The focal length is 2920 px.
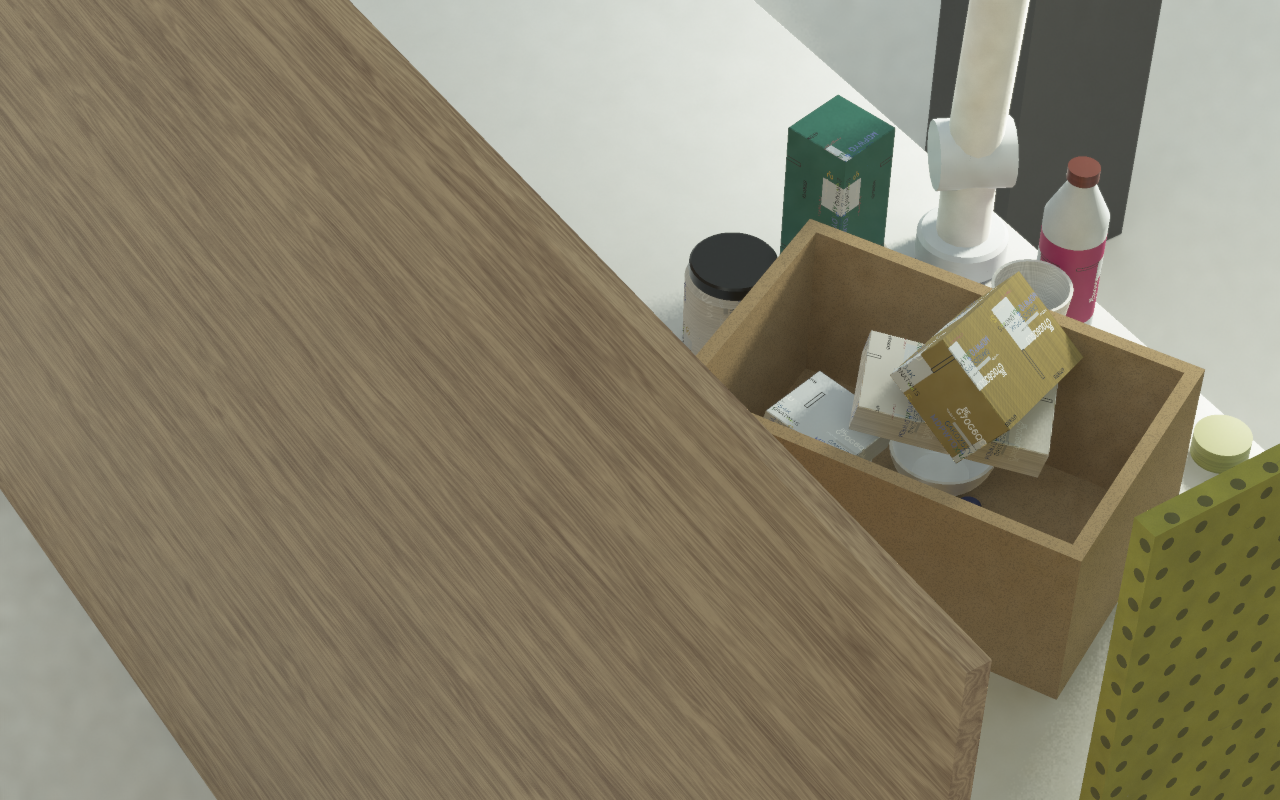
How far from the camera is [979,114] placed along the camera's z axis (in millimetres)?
2677

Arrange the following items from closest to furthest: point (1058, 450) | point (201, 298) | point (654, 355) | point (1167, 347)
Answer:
1. point (654, 355)
2. point (1058, 450)
3. point (201, 298)
4. point (1167, 347)

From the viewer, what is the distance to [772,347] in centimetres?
261.7

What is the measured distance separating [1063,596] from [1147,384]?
24.9 cm

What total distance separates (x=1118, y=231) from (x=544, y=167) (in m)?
1.601

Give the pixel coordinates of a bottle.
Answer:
[1077,234]

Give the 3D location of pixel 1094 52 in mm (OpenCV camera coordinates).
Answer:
(624, -477, 4014)

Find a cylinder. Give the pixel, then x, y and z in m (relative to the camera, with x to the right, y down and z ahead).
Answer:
(1220,443), at (0.523, 0.039, 2.632)

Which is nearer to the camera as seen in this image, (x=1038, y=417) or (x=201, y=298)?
(x=1038, y=417)

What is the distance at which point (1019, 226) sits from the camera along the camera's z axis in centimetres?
416.4

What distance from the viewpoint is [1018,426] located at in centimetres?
247.1

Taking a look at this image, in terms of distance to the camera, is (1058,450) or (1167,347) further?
(1167,347)

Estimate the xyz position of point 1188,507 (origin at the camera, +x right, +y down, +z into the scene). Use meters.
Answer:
(0.346, 0.068, 1.841)

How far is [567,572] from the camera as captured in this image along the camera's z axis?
2.287m

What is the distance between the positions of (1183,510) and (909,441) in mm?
652

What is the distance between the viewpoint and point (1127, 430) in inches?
100.78

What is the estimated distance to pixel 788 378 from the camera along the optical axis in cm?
269.0

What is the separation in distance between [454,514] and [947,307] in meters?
0.480

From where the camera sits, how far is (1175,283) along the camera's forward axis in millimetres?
4254
